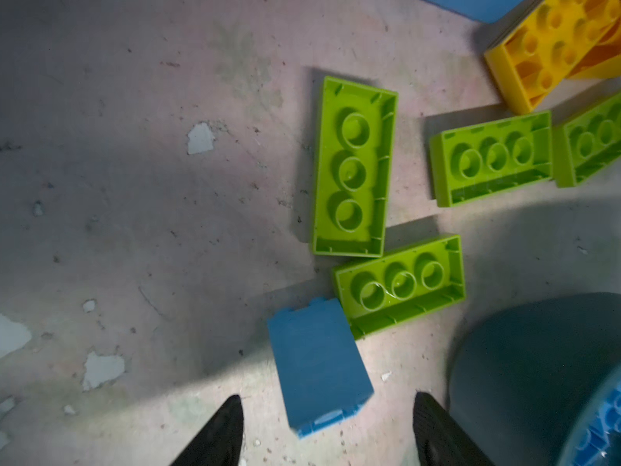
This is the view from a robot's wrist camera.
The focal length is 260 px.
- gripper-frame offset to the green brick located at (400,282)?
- right: 36 mm, then up: 19 mm, then forward: 44 mm
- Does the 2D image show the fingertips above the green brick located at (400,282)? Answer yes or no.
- no
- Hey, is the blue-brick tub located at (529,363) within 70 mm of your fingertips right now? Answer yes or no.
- no
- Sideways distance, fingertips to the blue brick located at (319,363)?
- left: 3 mm
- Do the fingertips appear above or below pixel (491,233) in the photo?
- below
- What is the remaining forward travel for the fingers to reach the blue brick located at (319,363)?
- 9 mm
